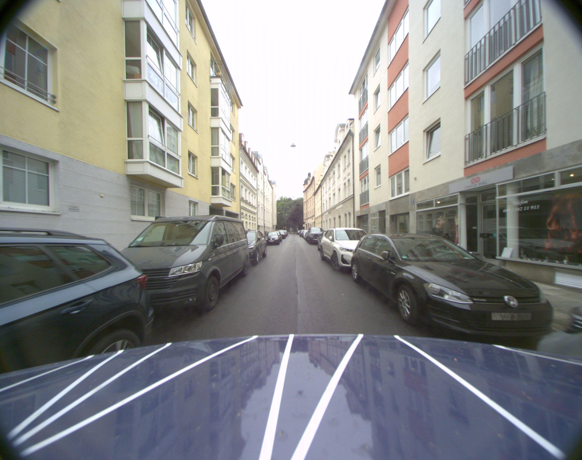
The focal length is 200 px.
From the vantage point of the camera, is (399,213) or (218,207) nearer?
(399,213)

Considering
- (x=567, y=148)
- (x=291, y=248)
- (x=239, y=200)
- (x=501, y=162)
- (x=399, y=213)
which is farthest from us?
(x=239, y=200)

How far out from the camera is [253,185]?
28942mm

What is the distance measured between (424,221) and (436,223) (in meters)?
0.53

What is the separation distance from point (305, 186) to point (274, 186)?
2444cm

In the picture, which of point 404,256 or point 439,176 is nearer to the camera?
point 404,256

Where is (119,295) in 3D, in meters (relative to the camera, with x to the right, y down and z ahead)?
(-1.75, 0.65, 2.08)

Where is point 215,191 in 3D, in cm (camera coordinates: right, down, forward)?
(-616, -324, 1645)

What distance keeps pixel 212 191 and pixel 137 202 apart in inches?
271

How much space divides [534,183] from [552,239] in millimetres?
1555

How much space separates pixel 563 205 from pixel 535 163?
3.93ft

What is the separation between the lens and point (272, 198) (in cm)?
5432

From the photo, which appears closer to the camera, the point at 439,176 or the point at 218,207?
the point at 439,176

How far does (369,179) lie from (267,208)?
30.1 meters

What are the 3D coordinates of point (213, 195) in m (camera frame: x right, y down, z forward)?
(-5.47, -2.54, 14.16)

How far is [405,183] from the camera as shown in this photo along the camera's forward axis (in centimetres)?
1088

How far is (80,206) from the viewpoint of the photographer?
5459mm

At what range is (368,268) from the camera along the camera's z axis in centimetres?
466

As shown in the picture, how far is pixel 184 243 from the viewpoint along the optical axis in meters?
5.38

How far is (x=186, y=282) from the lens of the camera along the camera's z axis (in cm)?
360

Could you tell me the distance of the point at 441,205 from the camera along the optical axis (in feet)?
31.9

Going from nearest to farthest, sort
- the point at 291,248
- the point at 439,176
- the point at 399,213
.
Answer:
the point at 439,176 → the point at 399,213 → the point at 291,248

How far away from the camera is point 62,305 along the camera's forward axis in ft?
5.17
